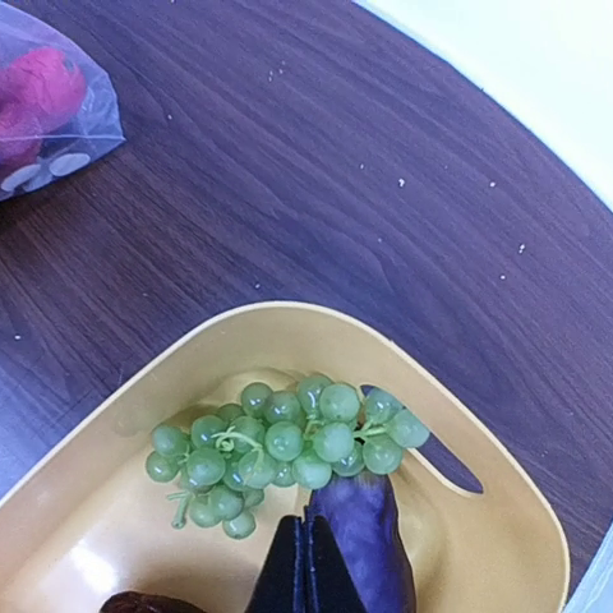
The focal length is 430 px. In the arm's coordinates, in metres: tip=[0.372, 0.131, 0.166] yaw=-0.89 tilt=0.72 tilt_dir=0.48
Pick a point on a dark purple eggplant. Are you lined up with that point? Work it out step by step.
Dark purple eggplant: at (359, 505)
Where the gripper would land if it went straight down: (270, 485)
Error right in the picture ≈ 0.042 m
Error up in the picture ≈ -0.012 m
Picture right, in the arm's axes = (cos(yaw), sin(yaw)) = (cos(-0.89), sin(-0.89)) = (0.629, -0.777)
Picture up, in the arm's axes = (-sin(yaw), cos(yaw)) = (0.777, 0.629)
Move = error right × picture right + error up × picture up = 0.042 × (0.629, -0.777) + (-0.012) × (0.777, 0.629) = (0.017, -0.040) m
New position = tip + move = (0.372, 0.131) + (0.017, -0.040) = (0.389, 0.091) m
Length of the move = √(0.017² + (-0.040)²) = 0.043 m
Lined up (within 0.02 m)? 0.043 ≥ 0.02, so no
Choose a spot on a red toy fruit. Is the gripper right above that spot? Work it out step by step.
Red toy fruit: at (46, 82)
Where the gripper would land if it went straight down: (270, 485)
Error right in the picture ≈ -0.150 m
Error up in the picture ≈ 0.227 m
Picture right, in the arm's axes = (cos(yaw), sin(yaw)) = (cos(-0.89), sin(-0.89)) = (0.629, -0.777)
Picture up, in the arm's axes = (-sin(yaw), cos(yaw)) = (0.777, 0.629)
Move = error right × picture right + error up × picture up = -0.150 × (0.629, -0.777) + 0.227 × (0.777, 0.629) = (0.082, 0.259) m
New position = tip + move = (0.372, 0.131) + (0.082, 0.259) = (0.454, 0.390) m
Length of the move = √(0.082² + 0.259²) = 0.272 m
Lined up (within 0.02 m)? 0.272 ≥ 0.02, so no
